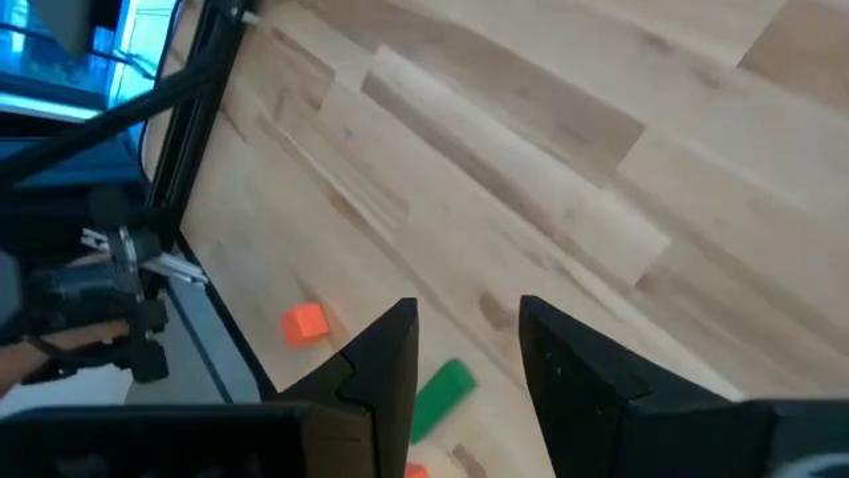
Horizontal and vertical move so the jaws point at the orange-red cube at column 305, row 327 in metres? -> left: 0.127 and down: 0.159
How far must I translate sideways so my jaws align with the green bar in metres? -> left: 0.004
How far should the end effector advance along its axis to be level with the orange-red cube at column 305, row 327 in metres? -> 0.249
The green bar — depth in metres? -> 0.324
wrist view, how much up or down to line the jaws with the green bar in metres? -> down: 0.168
